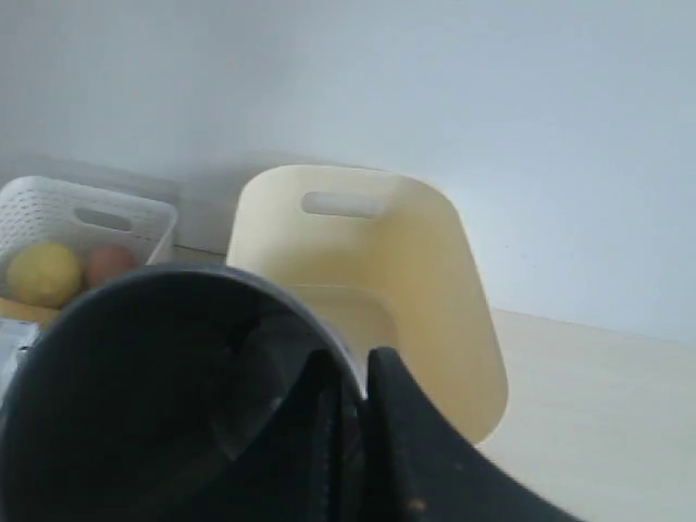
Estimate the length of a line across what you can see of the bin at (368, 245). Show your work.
Actual size ≈ 23.5 cm
Edge pixels: (262, 173), (500, 355)
Size in pixels = √((500 − 262)² + (355 − 173)²) = 300 px
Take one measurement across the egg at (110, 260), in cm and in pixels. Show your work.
Actual size ≈ 4.2 cm
Edge pixels: (86, 273), (129, 251)
Size in pixels = √((129 − 86)² + (273 − 251)²) = 48 px
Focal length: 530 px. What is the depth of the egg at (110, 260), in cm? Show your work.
Distance from the camera = focal length × actual size / size in pixels = 530 × 4.2 / 48 = 46.4 cm
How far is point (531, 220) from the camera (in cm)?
47.6
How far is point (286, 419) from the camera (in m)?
0.088
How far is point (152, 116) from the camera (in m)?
0.459
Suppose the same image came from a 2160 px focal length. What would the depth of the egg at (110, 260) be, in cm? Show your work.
Distance from the camera = focal length × actual size / size in pixels = 2160 × 4.2 / 48 = 189.0 cm
